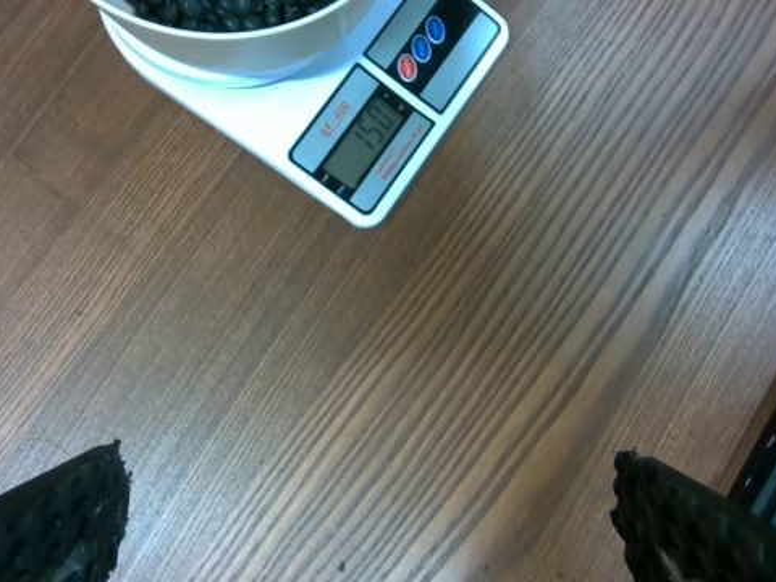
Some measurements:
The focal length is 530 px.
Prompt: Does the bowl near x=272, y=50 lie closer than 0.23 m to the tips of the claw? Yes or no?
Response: Yes.

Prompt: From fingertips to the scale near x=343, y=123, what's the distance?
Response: 22.9 cm.

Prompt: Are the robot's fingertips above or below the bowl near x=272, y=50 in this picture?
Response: Below.

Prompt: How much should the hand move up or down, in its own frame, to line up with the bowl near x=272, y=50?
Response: Up by 6.7 cm.

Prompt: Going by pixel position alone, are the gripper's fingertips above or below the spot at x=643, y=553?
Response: Above.

